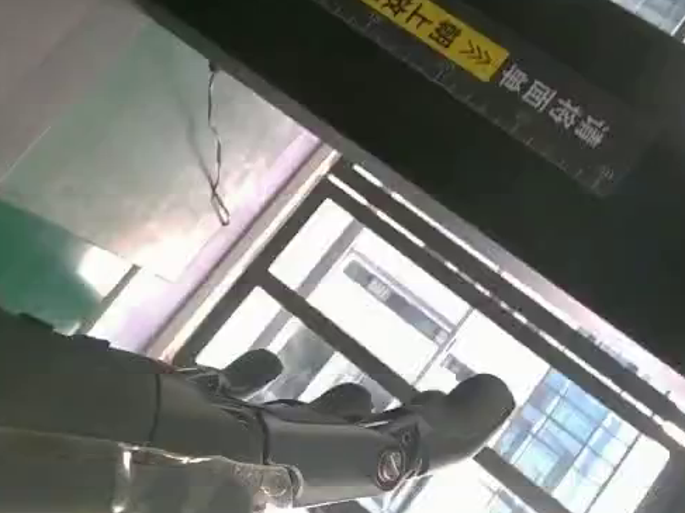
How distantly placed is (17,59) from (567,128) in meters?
0.302

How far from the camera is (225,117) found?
0.596m

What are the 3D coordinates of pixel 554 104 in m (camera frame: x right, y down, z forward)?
(0.108, -0.078, 0.306)

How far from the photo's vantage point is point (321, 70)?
326mm

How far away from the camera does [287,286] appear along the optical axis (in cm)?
292.3

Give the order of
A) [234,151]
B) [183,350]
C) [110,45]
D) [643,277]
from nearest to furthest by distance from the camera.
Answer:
[643,277] < [110,45] < [234,151] < [183,350]

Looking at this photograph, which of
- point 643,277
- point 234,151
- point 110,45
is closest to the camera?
point 643,277

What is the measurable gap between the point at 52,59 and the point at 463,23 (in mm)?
241

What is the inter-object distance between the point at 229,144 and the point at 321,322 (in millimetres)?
2274

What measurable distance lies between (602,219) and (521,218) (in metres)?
0.039

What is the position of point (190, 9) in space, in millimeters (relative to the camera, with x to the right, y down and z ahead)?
(-87, -142, 346)

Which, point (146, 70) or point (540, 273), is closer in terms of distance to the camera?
point (540, 273)

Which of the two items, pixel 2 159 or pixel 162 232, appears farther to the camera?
pixel 162 232

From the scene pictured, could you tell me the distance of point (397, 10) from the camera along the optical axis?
1.074 feet

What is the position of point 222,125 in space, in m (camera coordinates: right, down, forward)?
(-0.119, -0.131, 0.606)

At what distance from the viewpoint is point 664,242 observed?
11.28 inches

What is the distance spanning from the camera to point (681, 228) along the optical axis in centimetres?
28.6

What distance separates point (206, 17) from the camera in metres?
0.343

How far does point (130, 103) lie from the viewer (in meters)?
0.457

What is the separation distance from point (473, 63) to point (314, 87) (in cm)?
8.5

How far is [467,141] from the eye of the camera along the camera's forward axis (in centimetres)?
30.8

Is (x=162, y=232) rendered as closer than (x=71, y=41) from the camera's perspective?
No

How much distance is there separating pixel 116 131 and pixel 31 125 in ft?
0.276
